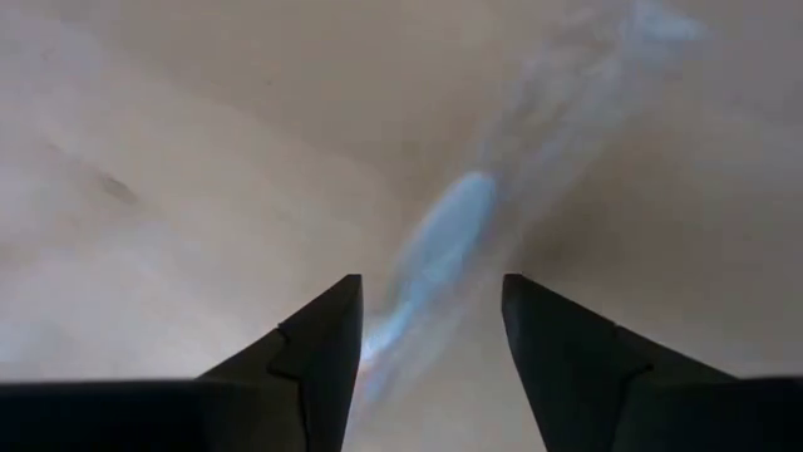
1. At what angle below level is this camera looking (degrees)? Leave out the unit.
64
